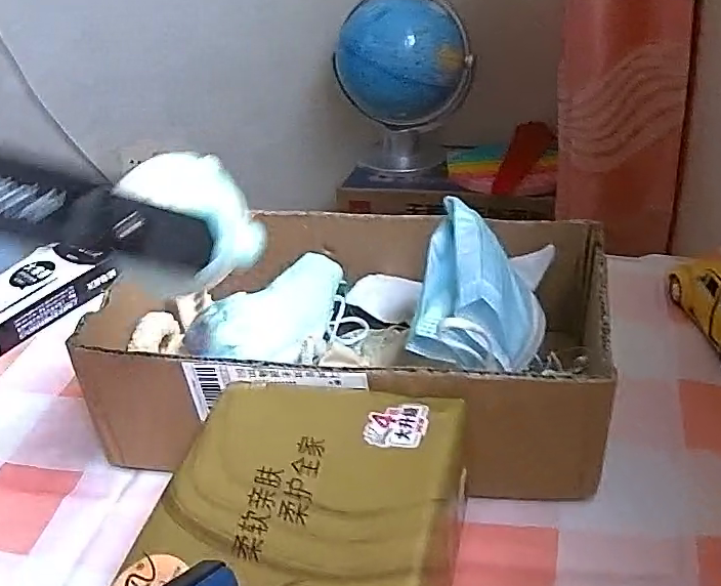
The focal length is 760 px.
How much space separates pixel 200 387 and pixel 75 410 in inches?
5.22

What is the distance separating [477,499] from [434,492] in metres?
0.08

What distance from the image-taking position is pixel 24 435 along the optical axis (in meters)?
0.38

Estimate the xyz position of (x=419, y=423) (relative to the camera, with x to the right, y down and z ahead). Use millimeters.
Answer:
(20, 45, 260)

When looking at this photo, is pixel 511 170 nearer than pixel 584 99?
No

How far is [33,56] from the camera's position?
4.563ft

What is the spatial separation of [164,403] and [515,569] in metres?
0.16

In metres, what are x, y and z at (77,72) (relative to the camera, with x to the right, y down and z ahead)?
(-0.565, -0.440, 1.392)

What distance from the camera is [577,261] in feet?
1.25

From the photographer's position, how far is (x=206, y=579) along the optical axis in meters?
0.12

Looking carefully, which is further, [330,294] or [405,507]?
[330,294]

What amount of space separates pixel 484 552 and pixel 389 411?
0.07 meters

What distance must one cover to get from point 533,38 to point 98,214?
3.794 ft

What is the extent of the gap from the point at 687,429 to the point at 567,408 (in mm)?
99

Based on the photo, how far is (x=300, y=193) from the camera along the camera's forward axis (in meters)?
1.41

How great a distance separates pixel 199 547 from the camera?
0.22 m

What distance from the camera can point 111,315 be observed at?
1.128 feet

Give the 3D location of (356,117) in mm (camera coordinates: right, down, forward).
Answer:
(-12, -308, 1322)

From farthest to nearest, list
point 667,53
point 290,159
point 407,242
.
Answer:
point 290,159 → point 667,53 → point 407,242

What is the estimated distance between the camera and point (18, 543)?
30.9cm

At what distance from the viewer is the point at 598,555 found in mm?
270

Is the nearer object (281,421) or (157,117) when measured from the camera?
(281,421)

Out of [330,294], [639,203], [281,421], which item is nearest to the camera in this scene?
[281,421]
